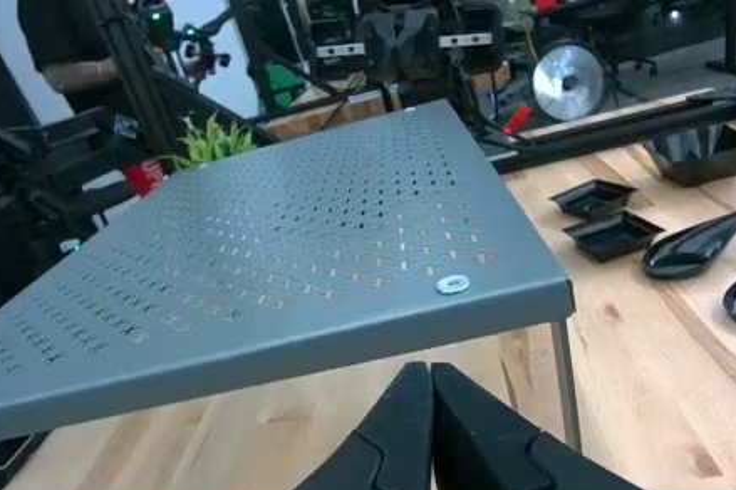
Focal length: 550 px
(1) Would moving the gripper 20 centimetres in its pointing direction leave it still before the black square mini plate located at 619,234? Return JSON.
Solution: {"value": true}
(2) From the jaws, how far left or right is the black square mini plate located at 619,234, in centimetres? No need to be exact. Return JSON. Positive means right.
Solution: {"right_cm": 19}
